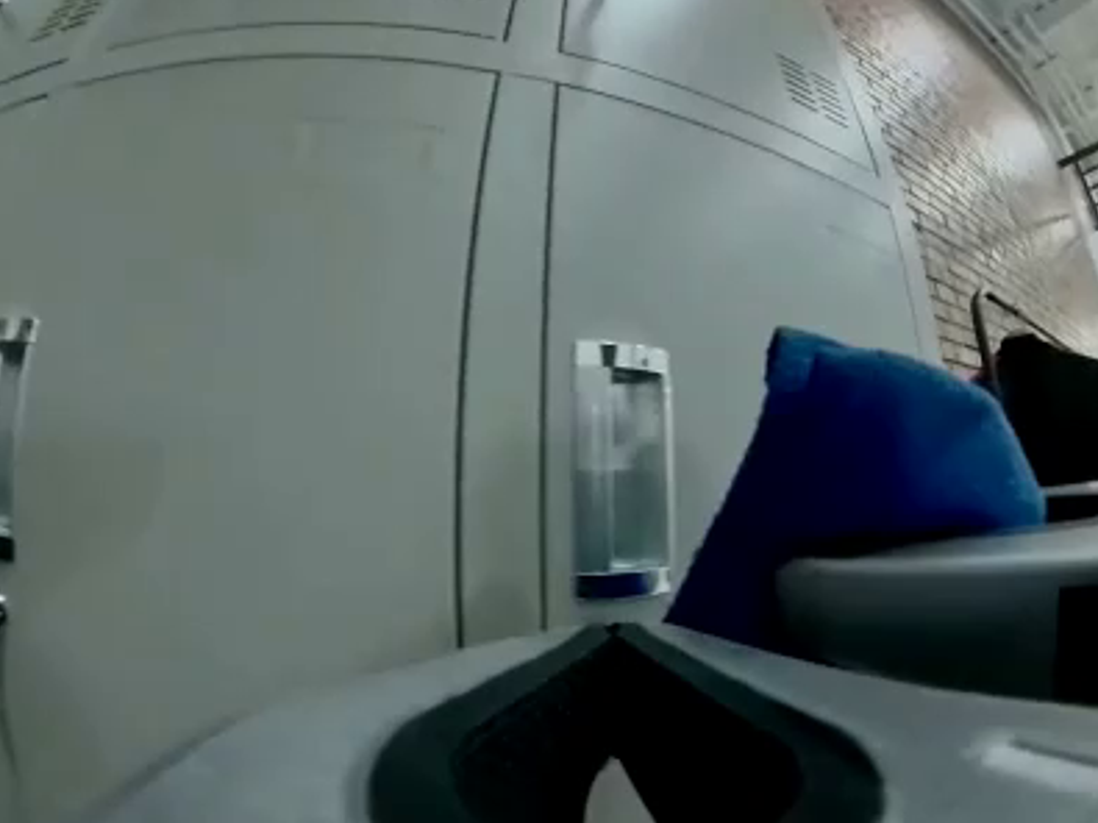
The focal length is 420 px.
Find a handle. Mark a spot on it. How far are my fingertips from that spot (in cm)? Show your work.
Where the fingertips would meet: at (643, 622), depth ≈ 11.0 cm
Handle: at (621, 468), depth ≈ 17.2 cm
Forward = object depth − fingertip depth = 17.2 − 11.0 = 6.2 cm
Right of the fingertips ≈ -0.5 cm
Down from the fingertips ≈ -3.7 cm
Distance = √(forward² + right² + down²) = √(6.2² + (-0.5)² + (-3.7)²) = 7.2 cm
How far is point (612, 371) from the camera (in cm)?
17.7
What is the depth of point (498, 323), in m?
0.163
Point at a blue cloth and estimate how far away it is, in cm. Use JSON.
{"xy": [865, 479], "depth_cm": 8.4}
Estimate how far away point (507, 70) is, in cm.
17.9
